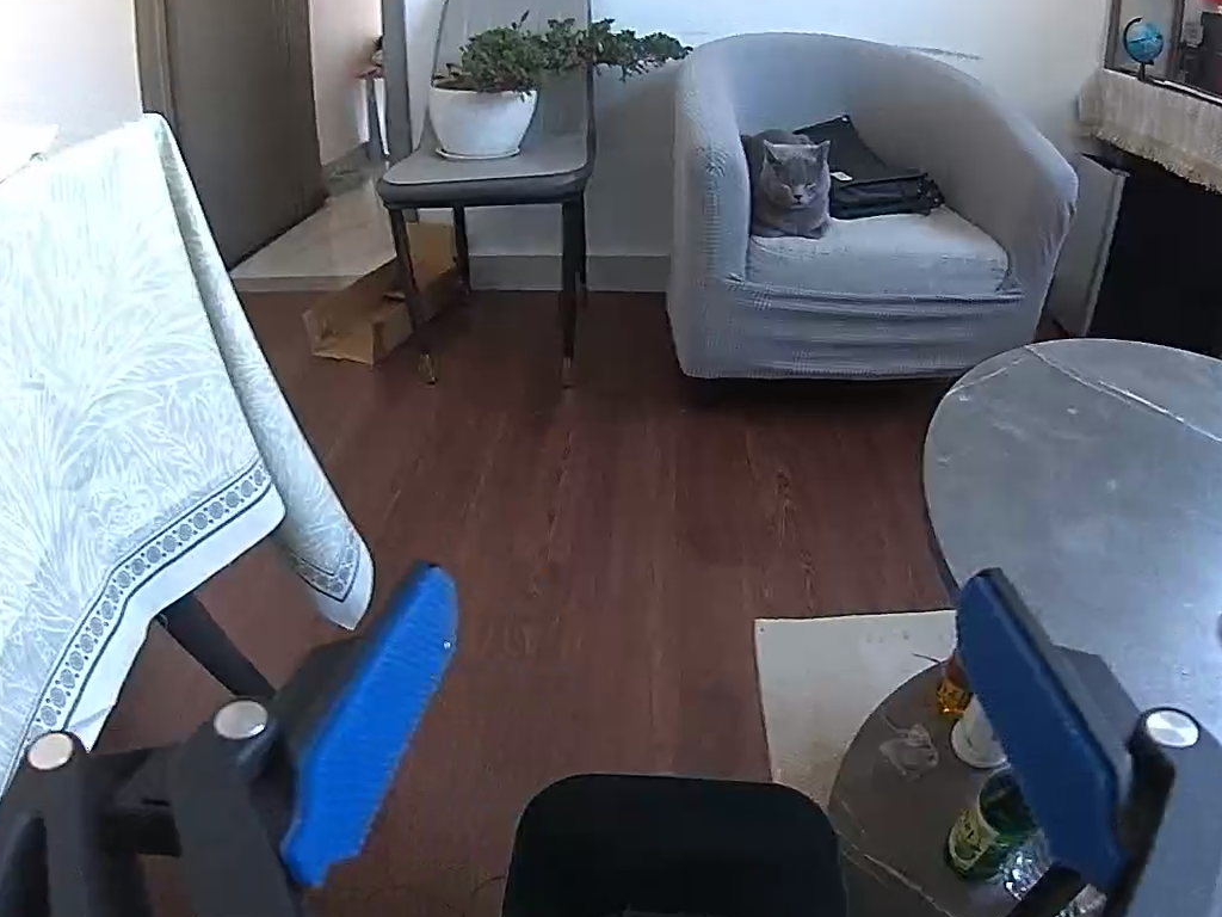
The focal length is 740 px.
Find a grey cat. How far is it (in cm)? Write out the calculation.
Position in the image: (789, 168)
Edge pixels: (786, 131), (786, 235)
Apparent span = 235 − 131 = 104 px
Real span ≈ 17.2 cm
Distance = focal length × real span ÷ apparent span = 740 × 17.2 ÷ 104 = 122.4 cm
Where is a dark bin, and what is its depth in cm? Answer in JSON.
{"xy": [750, 854], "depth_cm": 51.2}
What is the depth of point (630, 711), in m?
0.825
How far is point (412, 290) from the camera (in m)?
1.405
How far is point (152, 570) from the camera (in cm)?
35.2
